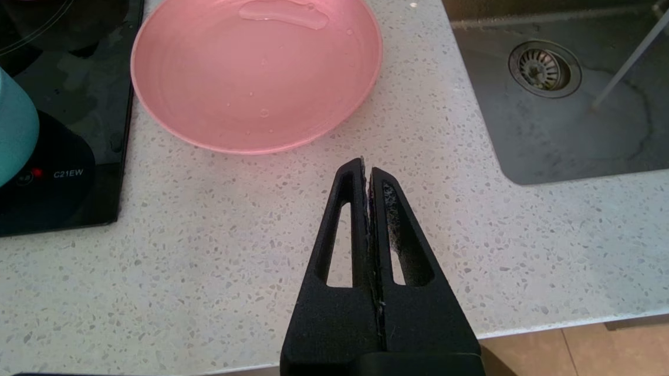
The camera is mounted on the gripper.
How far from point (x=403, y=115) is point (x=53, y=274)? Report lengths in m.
Best guess: 0.286 m.
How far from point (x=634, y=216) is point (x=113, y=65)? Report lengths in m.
Best guess: 0.442 m.
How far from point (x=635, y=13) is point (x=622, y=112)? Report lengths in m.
Best guess: 0.214 m.
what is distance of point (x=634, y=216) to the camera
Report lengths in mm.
281 mm, roughly.
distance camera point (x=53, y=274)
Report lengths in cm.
Roughly 25.6 cm from the viewpoint.
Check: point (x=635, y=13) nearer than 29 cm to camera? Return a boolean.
false
